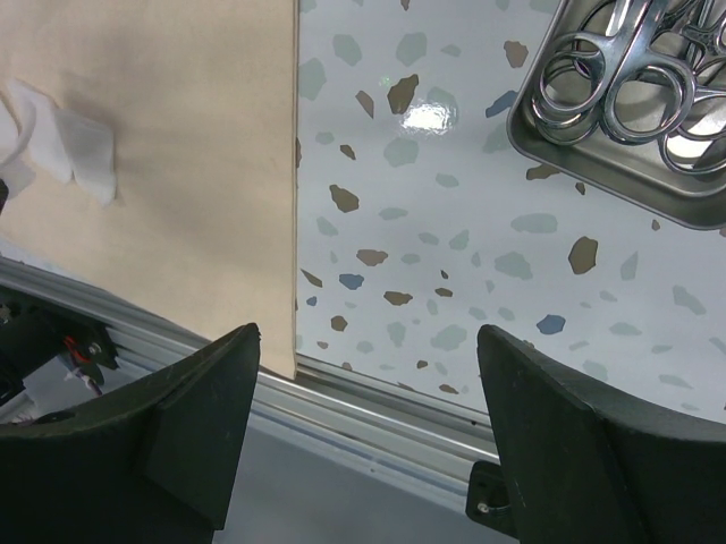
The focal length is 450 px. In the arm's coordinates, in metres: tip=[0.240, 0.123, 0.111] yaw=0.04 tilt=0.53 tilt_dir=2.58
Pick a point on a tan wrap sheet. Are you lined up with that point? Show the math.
Tan wrap sheet: pixel (190, 78)
Spot straight below the gripper: (458, 211)
Error right in the picture: about -0.161 m
Error up in the picture: about 0.052 m
Picture right, in the arm's axes = (cos(yaw), sin(yaw)) = (cos(0.04), sin(0.04)) = (0.999, 0.040)
Picture up, in the arm's axes = (-sin(yaw), cos(yaw)) = (-0.040, 0.999)
Move = error right * picture right + error up * picture up = -0.161 * (0.999, 0.040) + 0.052 * (-0.040, 0.999) = (-0.163, 0.046) m
Target = tip + move = (0.240, 0.123) + (-0.163, 0.046) = (0.077, 0.169) m
Length of the move = sqrt((-0.163)^2 + 0.046^2) = 0.169 m
Lined up (within 0.02 m)? 0.169 >= 0.02, so no
